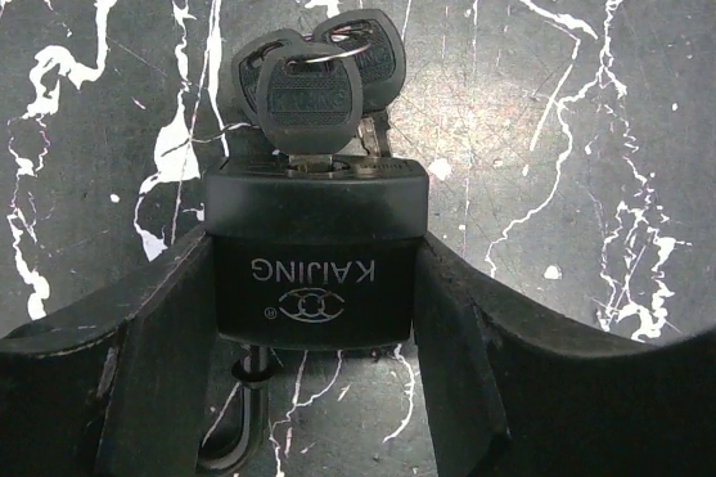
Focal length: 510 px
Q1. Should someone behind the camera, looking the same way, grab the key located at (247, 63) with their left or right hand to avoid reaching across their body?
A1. Left

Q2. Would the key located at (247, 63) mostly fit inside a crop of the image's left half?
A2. Yes

